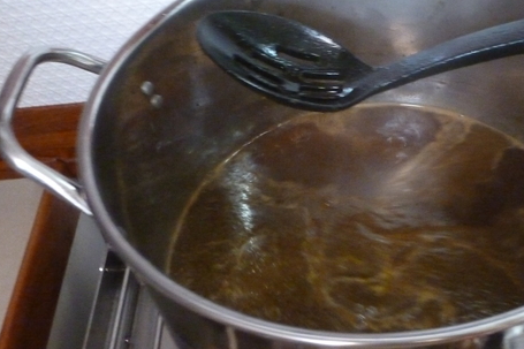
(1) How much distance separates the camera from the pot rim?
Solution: The camera is 363 mm from the pot rim.
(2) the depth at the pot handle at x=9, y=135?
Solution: The pot handle at x=9, y=135 sits about 443 mm away.
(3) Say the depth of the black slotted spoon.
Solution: I'd say 572 mm.
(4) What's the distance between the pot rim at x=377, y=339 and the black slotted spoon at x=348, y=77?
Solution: Straight line: 245 mm.
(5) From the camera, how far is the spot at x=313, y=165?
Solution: Around 636 mm.
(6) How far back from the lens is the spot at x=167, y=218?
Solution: About 593 mm from the camera.
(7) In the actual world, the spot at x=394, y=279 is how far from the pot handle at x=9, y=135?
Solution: 239 mm
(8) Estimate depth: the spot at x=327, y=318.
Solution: 537 mm, roughly.
